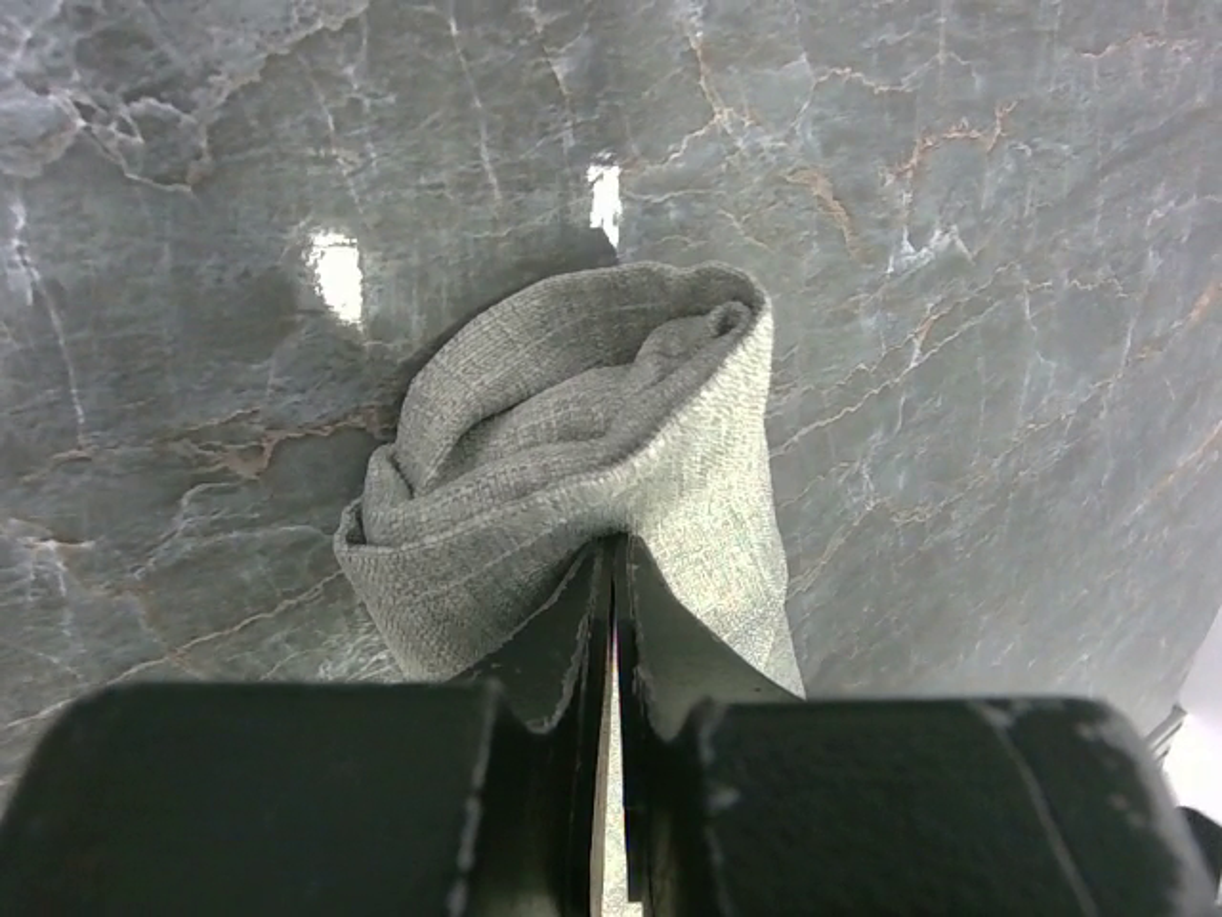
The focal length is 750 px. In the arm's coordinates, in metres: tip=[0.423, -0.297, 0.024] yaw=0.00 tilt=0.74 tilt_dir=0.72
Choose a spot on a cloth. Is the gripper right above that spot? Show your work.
Cloth: pixel (592, 409)
Spot straight below the gripper: (581, 530)
Error right in the picture ≈ -0.004 m
Error up in the picture ≈ 0.032 m
Picture right, in the arm's axes = (cos(yaw), sin(yaw)) = (cos(0.00), sin(0.00)) = (1.000, 0.000)
Picture up, in the arm's axes = (-sin(yaw), cos(yaw)) = (0.000, 1.000)
Move = error right × picture right + error up × picture up = -0.004 × (1.000, 0.000) + 0.032 × (0.000, 1.000) = (-0.004, 0.032) m
Goal = tip + move = (0.423, -0.297) + (-0.004, 0.032) = (0.419, -0.265) m
Length of the move = √((-0.004)² + 0.032²) = 0.032 m
Lined up (within 0.02 m)? 0.032 ≥ 0.02, so no
